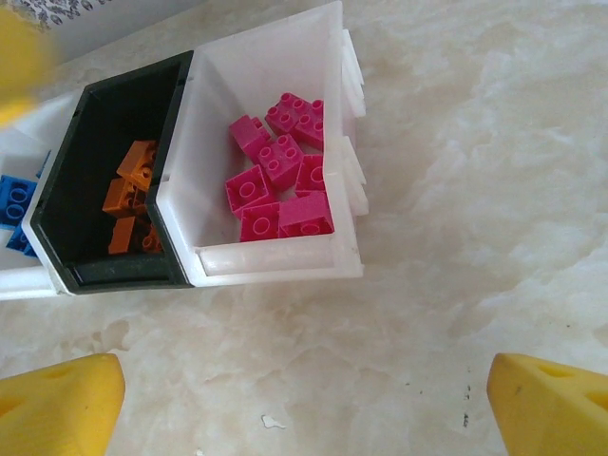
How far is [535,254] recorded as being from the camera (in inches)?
8.48

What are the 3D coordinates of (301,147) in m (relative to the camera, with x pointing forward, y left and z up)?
(0.307, 0.002, 0.069)

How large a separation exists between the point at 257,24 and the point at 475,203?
32.1 centimetres

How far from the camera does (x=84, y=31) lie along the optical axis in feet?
1.791

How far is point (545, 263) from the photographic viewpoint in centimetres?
21.1

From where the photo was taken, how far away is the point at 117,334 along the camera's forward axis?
30.6 cm

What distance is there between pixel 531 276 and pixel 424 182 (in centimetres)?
9.0

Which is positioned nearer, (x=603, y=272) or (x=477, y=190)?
(x=603, y=272)

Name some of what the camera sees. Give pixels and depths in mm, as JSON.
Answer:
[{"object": "white tray", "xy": [276, 261], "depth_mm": 232}, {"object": "black tray", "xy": [124, 275], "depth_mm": 280}]

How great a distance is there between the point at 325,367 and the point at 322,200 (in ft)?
0.346

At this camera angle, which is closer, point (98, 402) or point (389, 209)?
point (98, 402)

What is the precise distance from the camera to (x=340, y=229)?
0.682 ft

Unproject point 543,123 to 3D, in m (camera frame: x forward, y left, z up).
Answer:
(0.246, -0.160, 0.072)

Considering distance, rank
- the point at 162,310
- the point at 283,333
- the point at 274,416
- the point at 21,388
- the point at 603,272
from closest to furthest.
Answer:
the point at 21,388 → the point at 603,272 → the point at 274,416 → the point at 283,333 → the point at 162,310

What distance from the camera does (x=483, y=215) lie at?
236mm

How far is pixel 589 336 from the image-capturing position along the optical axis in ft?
0.624

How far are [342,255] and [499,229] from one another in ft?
0.329

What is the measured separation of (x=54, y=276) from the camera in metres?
0.298
